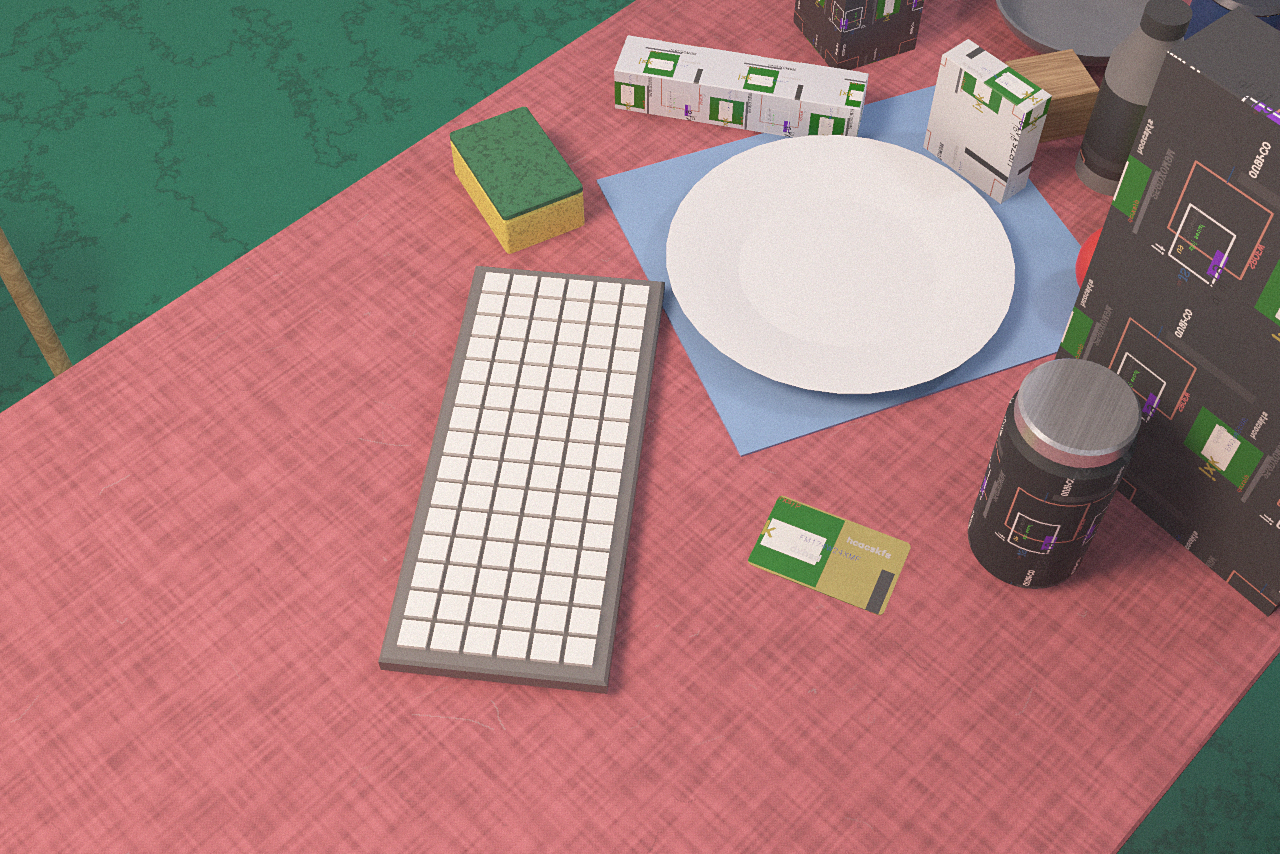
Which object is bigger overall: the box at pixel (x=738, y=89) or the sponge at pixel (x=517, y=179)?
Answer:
The box
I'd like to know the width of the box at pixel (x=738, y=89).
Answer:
About 54 millimeters
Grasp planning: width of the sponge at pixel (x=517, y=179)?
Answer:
About 69 millimeters
